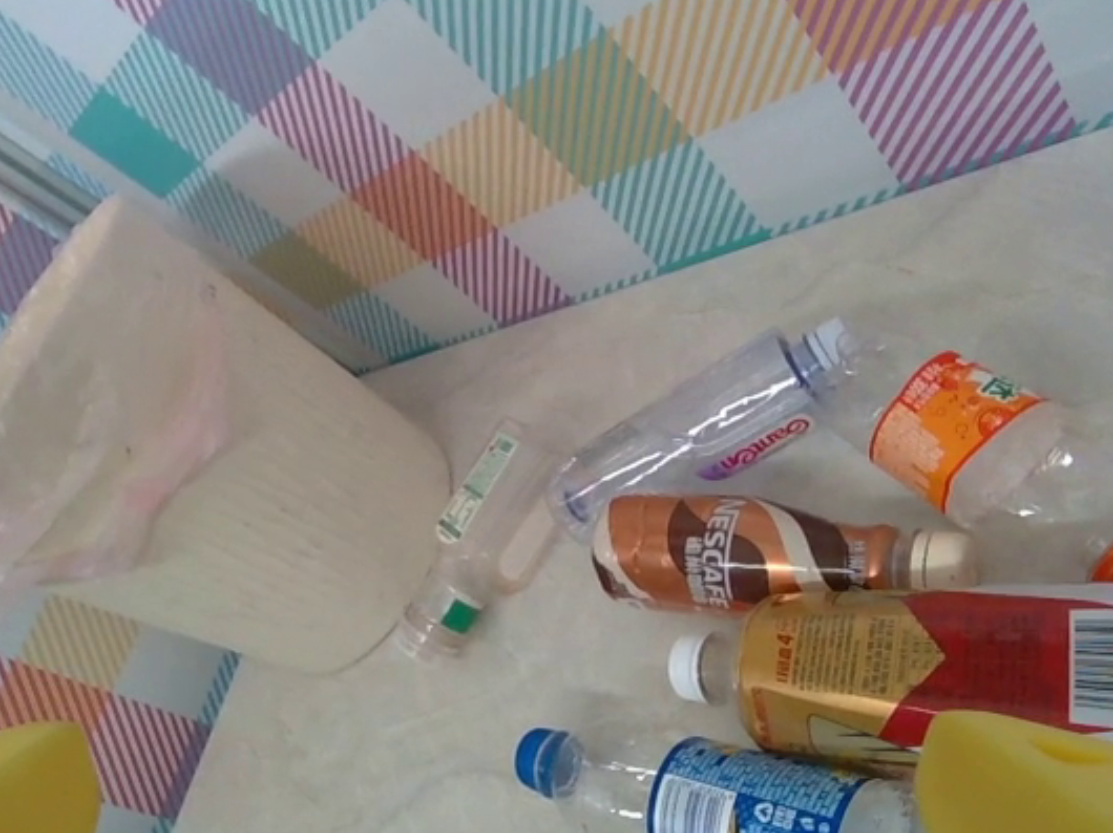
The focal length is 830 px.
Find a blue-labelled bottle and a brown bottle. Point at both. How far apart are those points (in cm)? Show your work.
Blue-labelled bottle: at (773, 815), depth: about 28.9 cm
Brown bottle: at (742, 548), depth: about 36.1 cm
Gap in the image plane: about 8.6 cm
Depth gap = 36.1 - 28.9 = 7.2 cm
Total distance = sqrt(gap in the image plane^2 + depth gap^2) = sqrt(8.6^2 + 7.2^2) = 11.2 cm
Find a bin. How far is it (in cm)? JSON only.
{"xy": [143, 468], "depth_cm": 45.8}
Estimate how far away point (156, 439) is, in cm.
45.6
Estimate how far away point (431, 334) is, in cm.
78.8
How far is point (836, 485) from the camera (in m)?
0.403
